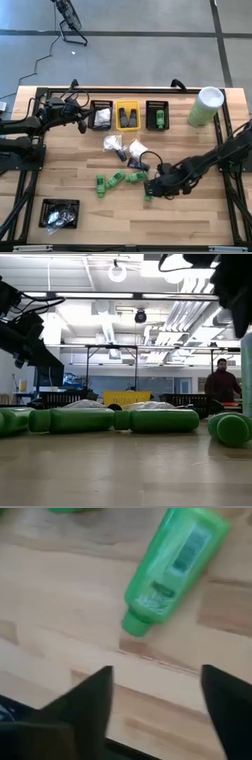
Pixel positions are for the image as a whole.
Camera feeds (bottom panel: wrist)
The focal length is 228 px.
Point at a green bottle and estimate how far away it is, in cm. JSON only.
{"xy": [173, 567], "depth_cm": 13.9}
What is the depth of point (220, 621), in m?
0.17
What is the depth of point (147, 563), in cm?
14.8
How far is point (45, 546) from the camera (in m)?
0.20
